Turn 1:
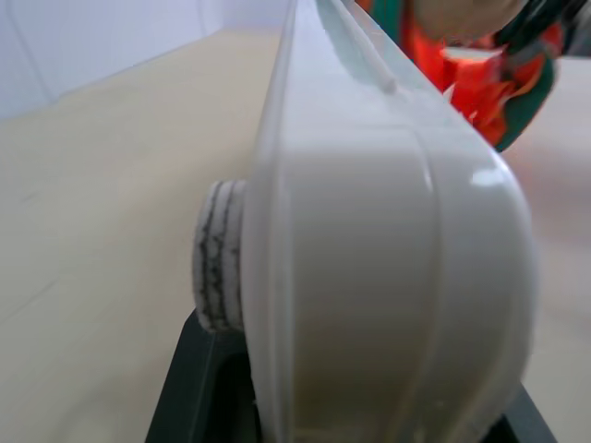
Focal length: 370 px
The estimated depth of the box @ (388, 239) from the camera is 6 cm.
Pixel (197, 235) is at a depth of 6 cm.
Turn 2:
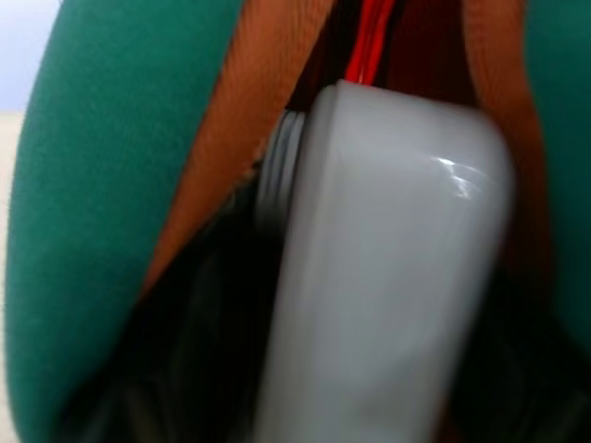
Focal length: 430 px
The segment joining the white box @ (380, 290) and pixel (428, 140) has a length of 2 cm.
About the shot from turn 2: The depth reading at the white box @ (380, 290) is 6 cm.
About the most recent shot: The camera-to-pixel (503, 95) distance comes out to 6 cm.
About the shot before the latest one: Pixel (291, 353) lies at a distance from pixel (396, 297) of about 2 cm.
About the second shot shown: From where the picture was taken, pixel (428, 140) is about 6 cm away.
